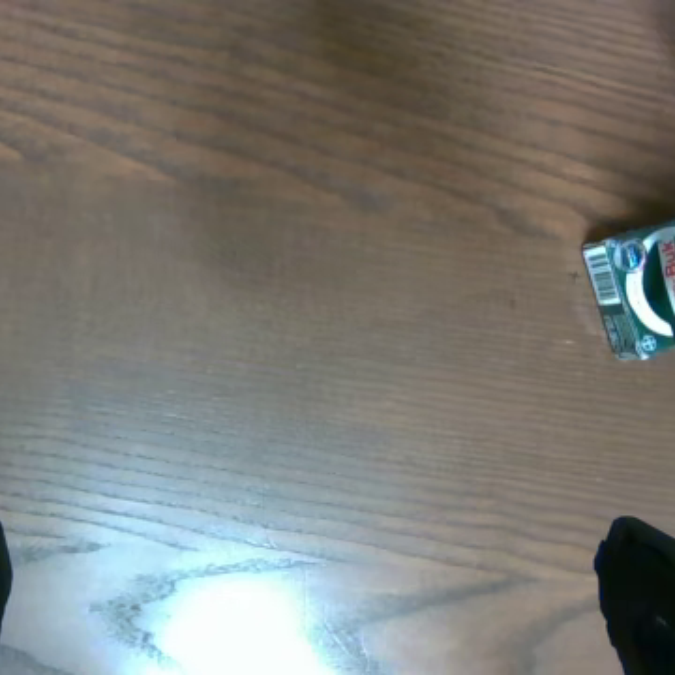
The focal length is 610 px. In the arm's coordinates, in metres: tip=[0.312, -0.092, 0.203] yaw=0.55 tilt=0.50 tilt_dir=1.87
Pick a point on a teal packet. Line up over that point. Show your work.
Teal packet: at (660, 274)
Where the gripper would land: (241, 417)
Error right in the image ≈ 0.209 m
Error up in the image ≈ 0.075 m
Image right, in the arm's axes = (cos(yaw), sin(yaw)) = (cos(0.55), sin(0.55)) = (0.853, 0.523)
Image up, in the arm's axes = (-sin(yaw), cos(yaw)) = (-0.523, 0.853)
Move = error right × image right + error up × image up = 0.209 × (0.853, 0.523) + 0.075 × (-0.523, 0.853) = (0.139, 0.173) m
New position = tip + move = (0.312, -0.092) + (0.139, 0.173) = (0.451, 0.081) m
Distance to move = √(0.139² + 0.173²) = 0.222 m
Lined up before moving (within 0.02 m)? 0.222 ≥ 0.02, so no
